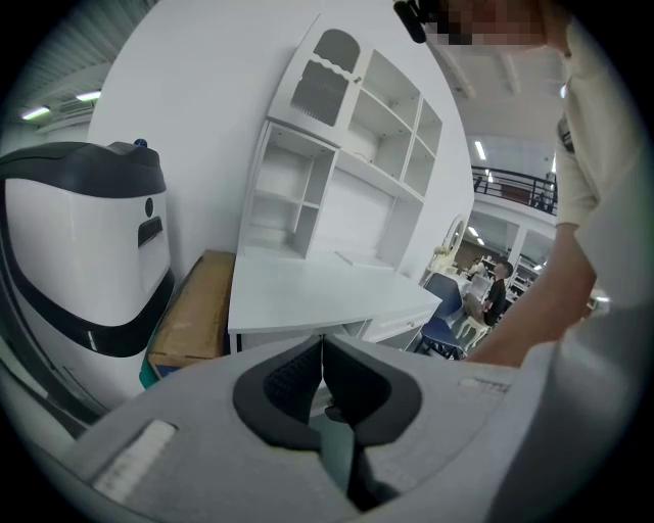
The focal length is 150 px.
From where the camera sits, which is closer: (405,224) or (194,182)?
(194,182)

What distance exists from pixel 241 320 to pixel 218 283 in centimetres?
28.0

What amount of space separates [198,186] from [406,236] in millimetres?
1260

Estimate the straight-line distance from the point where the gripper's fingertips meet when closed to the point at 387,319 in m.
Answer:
0.48

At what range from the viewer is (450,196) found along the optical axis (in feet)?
4.85

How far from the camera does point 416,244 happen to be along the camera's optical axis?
1.46m

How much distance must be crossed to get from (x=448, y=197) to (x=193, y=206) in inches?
91.08

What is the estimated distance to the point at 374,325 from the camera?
0.48 m

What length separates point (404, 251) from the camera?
40.19 inches

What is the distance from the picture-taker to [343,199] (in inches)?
36.11

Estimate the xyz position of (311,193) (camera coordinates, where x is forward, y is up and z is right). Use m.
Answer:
(0.712, 0.315, -0.062)

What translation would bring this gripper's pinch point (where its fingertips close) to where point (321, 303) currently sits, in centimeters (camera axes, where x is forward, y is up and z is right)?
(31.2, -7.4, -1.5)

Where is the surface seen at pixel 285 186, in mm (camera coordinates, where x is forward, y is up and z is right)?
(743, 373, -198)

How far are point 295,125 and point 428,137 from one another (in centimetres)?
100.6

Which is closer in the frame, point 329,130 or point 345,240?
point 329,130

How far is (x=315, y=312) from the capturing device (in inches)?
15.02

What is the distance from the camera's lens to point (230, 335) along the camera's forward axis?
0.927 feet

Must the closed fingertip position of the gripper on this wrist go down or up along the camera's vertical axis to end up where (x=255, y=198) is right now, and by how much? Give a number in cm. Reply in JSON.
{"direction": "up", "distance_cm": 35.1}

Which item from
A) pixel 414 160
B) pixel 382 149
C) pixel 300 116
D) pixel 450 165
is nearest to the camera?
pixel 300 116

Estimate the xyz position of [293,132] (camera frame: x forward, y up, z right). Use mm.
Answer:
(455, 452, -107)

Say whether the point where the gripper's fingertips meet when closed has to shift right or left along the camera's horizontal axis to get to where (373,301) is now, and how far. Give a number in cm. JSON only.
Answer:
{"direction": "right", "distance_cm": 16.7}

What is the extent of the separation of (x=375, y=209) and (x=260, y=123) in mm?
885

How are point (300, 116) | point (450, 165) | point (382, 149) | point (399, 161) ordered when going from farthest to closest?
point (450, 165) > point (382, 149) > point (399, 161) > point (300, 116)

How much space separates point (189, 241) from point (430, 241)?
2161 mm

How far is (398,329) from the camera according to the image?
60.3 centimetres

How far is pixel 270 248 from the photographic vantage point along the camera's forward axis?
698 millimetres
